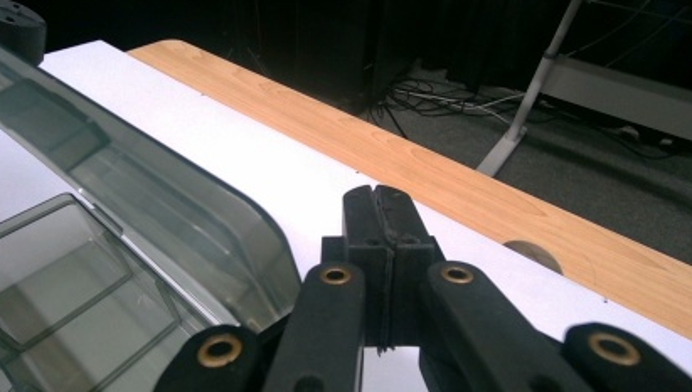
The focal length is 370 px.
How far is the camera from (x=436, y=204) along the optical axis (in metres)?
0.328

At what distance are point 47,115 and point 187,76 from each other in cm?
36.7

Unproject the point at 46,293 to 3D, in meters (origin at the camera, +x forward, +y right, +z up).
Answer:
(0.213, -0.178, -0.058)

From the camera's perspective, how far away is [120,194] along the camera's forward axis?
0.107 m

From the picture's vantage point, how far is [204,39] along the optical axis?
51.88 inches

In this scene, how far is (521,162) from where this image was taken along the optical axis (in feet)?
4.863

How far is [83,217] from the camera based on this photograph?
0.745 feet

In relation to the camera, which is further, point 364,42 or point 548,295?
point 364,42

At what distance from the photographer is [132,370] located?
18.8 cm

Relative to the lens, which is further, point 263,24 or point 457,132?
point 457,132

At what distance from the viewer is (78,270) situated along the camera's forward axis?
22.6 cm

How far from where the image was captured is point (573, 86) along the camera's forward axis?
4.450ft

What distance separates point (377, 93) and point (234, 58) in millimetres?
597

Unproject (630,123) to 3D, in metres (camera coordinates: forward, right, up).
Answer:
(1.664, 1.293, 0.330)

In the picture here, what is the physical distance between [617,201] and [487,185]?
4.379 feet

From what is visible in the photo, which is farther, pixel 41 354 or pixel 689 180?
pixel 689 180

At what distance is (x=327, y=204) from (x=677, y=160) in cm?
195.3
